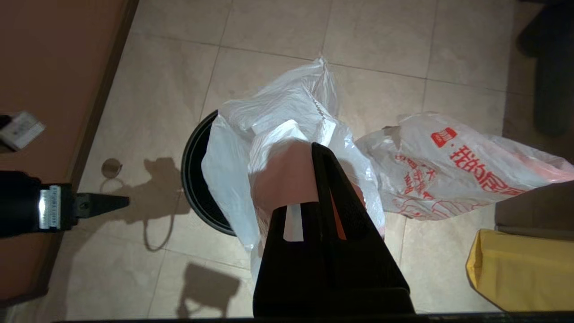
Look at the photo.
1. How far back from the lens is the full trash bag at pixel (457, 166) in centimeters?
40.7 cm
2. In this picture, how far from the camera is the spot at (478, 80) in centimeters?
75.4 cm
3. Give the depth of the spot at (155, 182) relative to the camera. Report lengths in centimeters.
82.6 cm
